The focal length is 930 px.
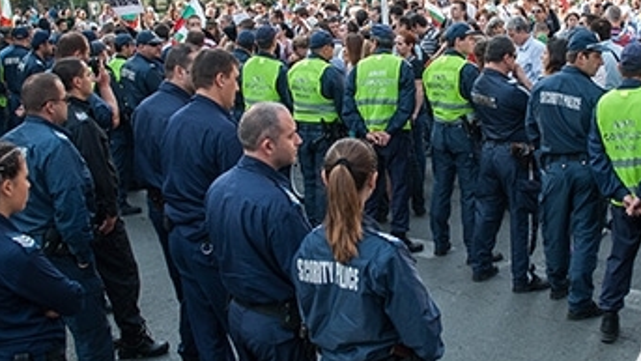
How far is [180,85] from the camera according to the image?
674cm

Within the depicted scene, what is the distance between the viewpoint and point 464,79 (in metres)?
8.30

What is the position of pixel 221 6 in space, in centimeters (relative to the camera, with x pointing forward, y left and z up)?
(2703, 282, 498)

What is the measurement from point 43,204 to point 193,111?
1062 mm

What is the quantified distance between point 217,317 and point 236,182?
1370 millimetres

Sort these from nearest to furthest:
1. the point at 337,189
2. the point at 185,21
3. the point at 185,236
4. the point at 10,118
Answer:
the point at 337,189, the point at 185,236, the point at 10,118, the point at 185,21

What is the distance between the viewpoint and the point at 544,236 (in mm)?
7454

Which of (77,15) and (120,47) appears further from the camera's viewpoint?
(77,15)

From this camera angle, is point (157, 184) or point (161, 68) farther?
point (161, 68)

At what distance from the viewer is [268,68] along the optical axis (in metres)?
10.1

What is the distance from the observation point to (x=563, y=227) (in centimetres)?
728

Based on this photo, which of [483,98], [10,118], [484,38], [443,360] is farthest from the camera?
[10,118]

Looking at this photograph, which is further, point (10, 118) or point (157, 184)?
point (10, 118)

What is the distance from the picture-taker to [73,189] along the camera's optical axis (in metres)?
5.62

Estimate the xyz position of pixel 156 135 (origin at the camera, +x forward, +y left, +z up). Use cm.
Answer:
(666, 115, 31)

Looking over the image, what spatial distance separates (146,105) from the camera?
6.64 m

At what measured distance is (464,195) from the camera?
28.2 feet

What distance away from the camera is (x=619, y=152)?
638 centimetres

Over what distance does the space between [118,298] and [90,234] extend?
1.37m

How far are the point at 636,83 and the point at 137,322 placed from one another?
160 inches

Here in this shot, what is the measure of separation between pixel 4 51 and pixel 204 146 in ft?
27.4

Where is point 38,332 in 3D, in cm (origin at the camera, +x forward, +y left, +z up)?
(435, 127, -69)

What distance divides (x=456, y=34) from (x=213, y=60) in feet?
13.9
